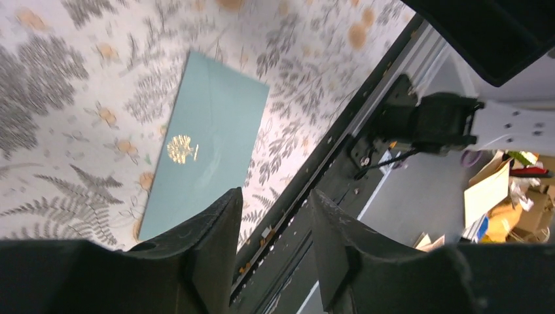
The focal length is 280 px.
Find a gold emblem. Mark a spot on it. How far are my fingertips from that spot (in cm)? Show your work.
Where the fingertips would meet: pixel (274, 195), depth ≈ 14.9 cm
Gold emblem: pixel (181, 148), depth ≈ 32.2 cm
Forward = object depth − fingertip depth = 32.2 − 14.9 = 17.3 cm
Right of the fingertips ≈ -10.9 cm
Down from the fingertips ≈ -3.2 cm
Straight-line distance = √(forward² + right² + down²) = √(17.3² + (-10.9)² + (-3.2)²) = 20.7 cm
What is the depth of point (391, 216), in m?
0.557
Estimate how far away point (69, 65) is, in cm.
25.8
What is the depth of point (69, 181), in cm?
27.0
